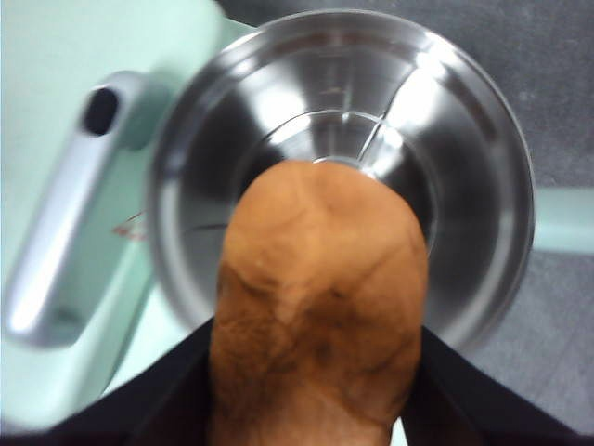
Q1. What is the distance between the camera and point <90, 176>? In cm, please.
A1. 18.9 centimetres

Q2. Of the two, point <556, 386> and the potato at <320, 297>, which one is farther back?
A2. point <556, 386>

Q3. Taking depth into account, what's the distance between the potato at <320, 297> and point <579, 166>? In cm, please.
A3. 29.0 centimetres

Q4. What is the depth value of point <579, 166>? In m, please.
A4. 0.297 metres

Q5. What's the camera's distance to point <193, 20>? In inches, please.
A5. 8.5 inches

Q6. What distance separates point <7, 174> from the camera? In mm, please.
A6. 226 millimetres

